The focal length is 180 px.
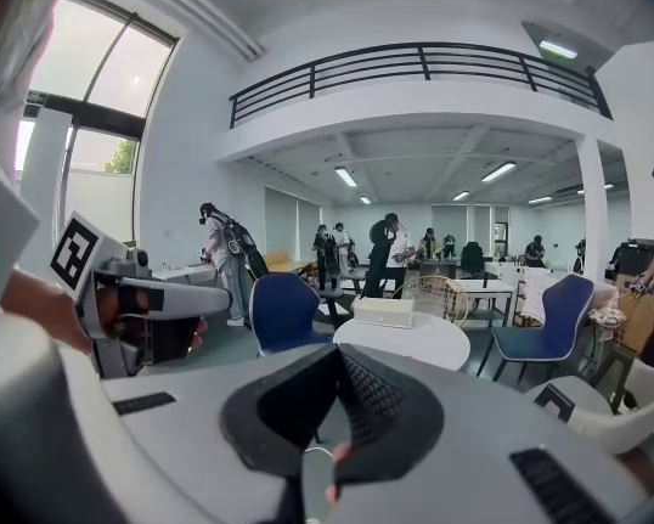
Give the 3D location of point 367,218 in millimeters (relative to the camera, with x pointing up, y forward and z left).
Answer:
(1272, 5122, -1172)

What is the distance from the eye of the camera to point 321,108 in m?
1.794

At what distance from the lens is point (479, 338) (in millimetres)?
1590

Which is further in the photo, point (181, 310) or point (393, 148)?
point (393, 148)

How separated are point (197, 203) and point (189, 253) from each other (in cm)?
74.1

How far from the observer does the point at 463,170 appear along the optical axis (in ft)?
10.814

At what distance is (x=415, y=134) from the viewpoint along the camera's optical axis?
2.239 m

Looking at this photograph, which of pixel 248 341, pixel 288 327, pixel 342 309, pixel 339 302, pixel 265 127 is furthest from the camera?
pixel 265 127

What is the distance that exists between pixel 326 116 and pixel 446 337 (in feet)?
7.810

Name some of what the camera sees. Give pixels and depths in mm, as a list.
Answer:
- table (423,341): 567 mm

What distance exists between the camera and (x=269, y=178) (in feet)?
12.455

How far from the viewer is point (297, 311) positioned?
43.83 inches

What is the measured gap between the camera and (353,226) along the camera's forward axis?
5.235 metres

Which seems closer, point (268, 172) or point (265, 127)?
point (265, 127)

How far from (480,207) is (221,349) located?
6520 mm

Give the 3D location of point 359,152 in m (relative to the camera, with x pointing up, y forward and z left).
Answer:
(2.036, 3.048, -0.575)

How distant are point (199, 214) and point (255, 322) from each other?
2.373 m

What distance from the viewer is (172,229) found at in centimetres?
205.9
